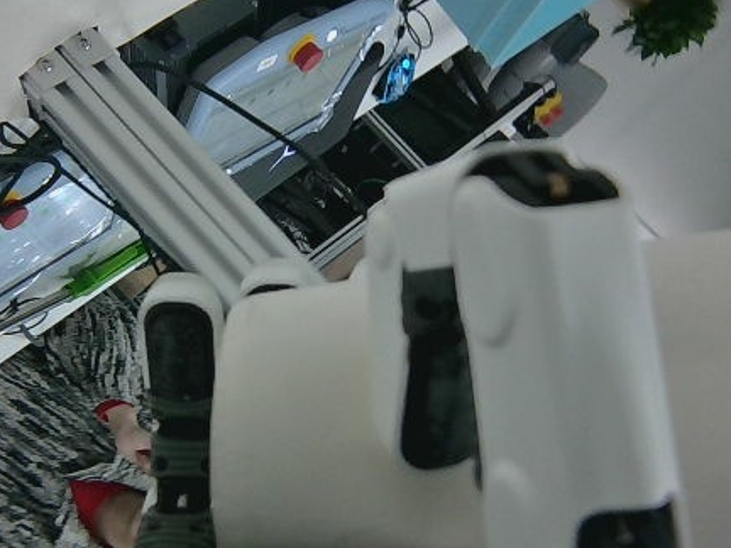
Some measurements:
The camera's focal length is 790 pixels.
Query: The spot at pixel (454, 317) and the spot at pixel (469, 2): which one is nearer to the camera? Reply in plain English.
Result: Out of the spot at pixel (454, 317) and the spot at pixel (469, 2), closest to the camera is the spot at pixel (454, 317).
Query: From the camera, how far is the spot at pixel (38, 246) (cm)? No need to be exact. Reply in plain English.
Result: Relative to the camera, the spot at pixel (38, 246) sits at a depth of 85 cm.
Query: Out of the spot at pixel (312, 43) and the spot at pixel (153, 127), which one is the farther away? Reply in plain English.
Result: Between the spot at pixel (153, 127) and the spot at pixel (312, 43), the one that lies farther from the camera is the spot at pixel (312, 43).
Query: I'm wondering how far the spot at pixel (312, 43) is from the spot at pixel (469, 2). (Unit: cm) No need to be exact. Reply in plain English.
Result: Measured point to point, the spot at pixel (469, 2) and the spot at pixel (312, 43) are 28 cm apart.
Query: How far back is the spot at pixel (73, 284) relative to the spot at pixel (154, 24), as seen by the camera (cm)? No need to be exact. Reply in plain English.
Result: The depth gap between the spot at pixel (154, 24) and the farther spot at pixel (73, 284) is 43 cm.
